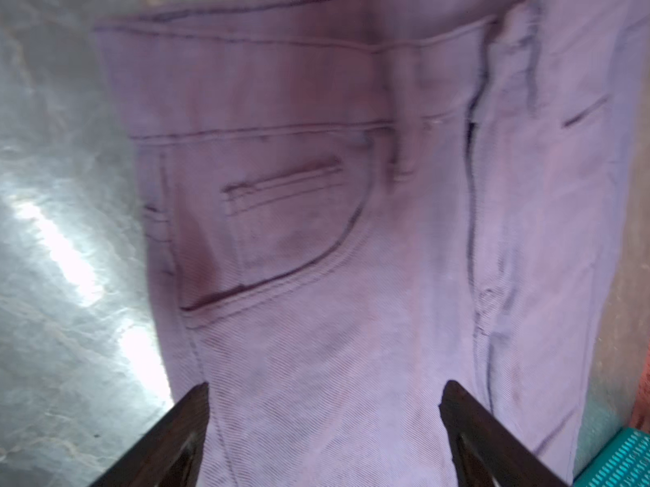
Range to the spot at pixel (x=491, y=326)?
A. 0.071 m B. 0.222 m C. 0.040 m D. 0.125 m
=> B
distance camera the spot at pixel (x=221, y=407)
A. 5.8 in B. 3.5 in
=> A
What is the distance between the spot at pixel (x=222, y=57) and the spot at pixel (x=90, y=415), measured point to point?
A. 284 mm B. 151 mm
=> B
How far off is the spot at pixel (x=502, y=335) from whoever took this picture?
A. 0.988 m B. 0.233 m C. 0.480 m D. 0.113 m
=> B
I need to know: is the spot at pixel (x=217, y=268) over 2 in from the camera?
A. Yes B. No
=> A
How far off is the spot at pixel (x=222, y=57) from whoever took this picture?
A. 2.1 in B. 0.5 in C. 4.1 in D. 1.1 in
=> C
